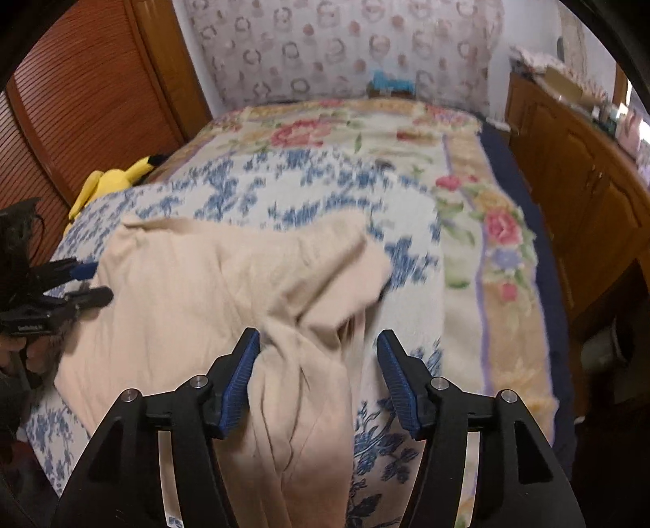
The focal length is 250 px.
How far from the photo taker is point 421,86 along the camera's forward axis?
1296 millimetres

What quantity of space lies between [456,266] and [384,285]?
37.8 centimetres

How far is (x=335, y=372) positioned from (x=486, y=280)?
0.46 metres

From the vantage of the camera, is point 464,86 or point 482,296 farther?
point 464,86

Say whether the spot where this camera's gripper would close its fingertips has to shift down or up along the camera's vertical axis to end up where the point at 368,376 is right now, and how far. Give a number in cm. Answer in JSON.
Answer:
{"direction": "down", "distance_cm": 2.3}

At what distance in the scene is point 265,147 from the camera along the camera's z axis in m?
0.89

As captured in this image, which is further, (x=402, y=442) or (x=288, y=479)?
(x=402, y=442)

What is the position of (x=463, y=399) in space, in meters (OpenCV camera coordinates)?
(0.047, 0.042, 0.063)

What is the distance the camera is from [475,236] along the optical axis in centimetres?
48.7

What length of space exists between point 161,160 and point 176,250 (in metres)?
0.87

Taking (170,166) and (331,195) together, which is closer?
(331,195)

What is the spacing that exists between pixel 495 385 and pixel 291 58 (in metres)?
2.09

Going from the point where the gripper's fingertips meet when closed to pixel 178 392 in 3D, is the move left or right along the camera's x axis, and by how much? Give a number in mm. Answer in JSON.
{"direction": "left", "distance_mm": 47}

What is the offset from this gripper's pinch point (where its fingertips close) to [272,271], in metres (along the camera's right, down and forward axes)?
(-0.027, -0.035, 0.013)

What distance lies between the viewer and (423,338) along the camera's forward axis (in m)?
0.13

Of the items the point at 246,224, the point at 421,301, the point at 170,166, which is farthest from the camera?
the point at 170,166

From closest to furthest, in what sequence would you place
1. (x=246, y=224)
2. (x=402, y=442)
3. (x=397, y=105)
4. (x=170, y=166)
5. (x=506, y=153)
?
(x=402, y=442), (x=246, y=224), (x=506, y=153), (x=170, y=166), (x=397, y=105)

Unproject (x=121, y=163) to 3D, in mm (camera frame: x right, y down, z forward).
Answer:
(-871, -472, 788)

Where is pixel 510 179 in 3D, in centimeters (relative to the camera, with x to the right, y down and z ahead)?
(62.4, -29.0, 59.4)

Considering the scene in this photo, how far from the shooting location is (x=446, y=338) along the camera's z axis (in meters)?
0.37

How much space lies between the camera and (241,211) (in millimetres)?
225

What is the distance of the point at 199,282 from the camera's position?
15.0 cm

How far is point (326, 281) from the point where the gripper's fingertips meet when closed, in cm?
3.0

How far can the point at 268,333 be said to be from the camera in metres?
0.12

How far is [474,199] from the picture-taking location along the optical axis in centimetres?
55.2

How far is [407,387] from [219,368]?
6.8cm

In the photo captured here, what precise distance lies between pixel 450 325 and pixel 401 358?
0.36m
